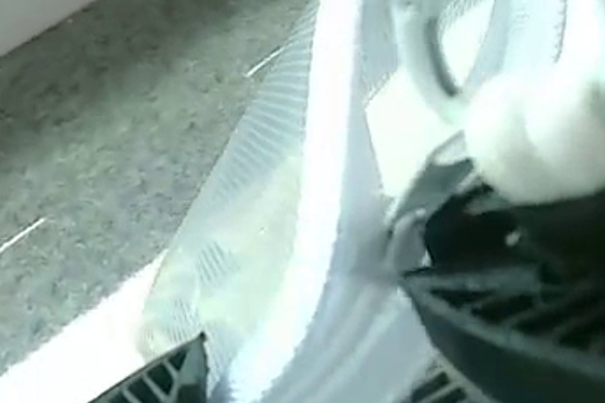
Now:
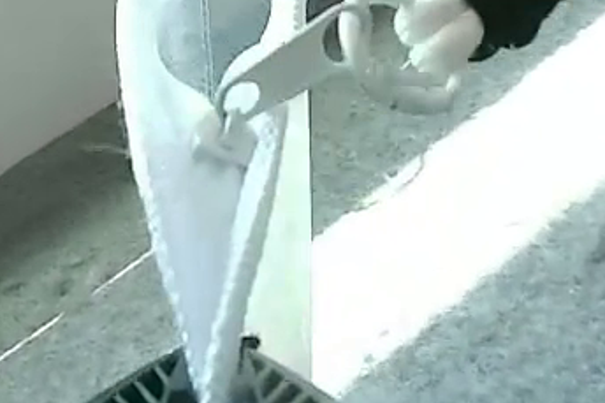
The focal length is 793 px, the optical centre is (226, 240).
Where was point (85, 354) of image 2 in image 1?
out of view
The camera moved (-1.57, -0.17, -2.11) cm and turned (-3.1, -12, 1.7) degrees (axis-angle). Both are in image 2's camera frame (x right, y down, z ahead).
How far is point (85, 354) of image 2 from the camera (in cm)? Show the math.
In image 1: out of view, so can't triangulate
Estimated depth: about 56.9 cm
